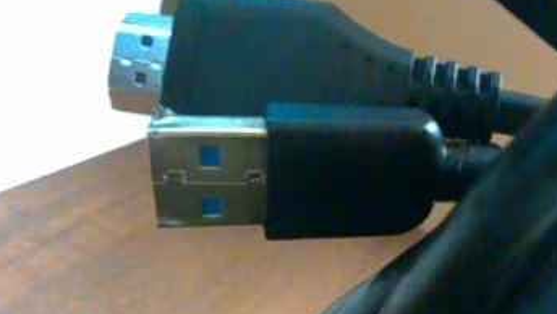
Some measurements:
What's the depth to pixel x=515, y=245?
6.4 centimetres
What's the depth to pixel x=287, y=253?
71.9 centimetres
What's the depth to pixel x=251, y=201?
10.3 centimetres
What's the depth to pixel x=222, y=70?
10.6 centimetres
What's the depth to pixel x=76, y=99?
71.5 centimetres
